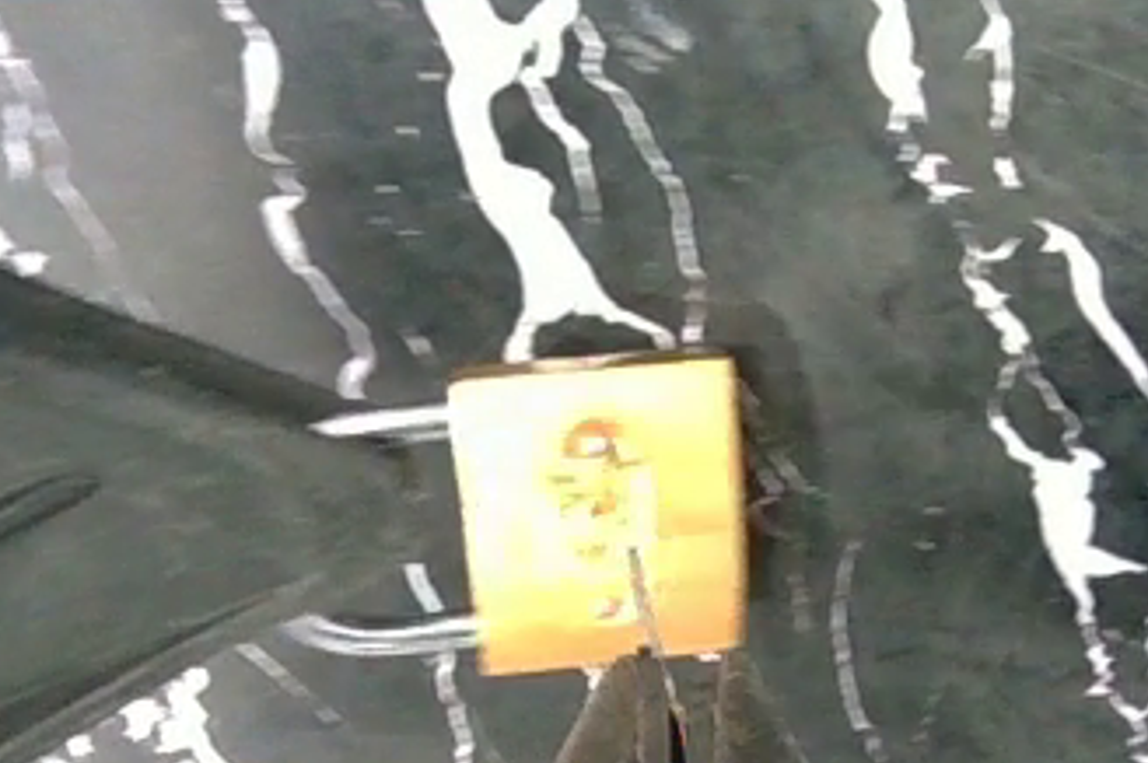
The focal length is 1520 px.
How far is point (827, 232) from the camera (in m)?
0.169
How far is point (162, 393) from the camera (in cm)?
15.5
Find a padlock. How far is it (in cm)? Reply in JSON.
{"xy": [603, 509], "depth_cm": 17.7}
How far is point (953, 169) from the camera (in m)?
0.160
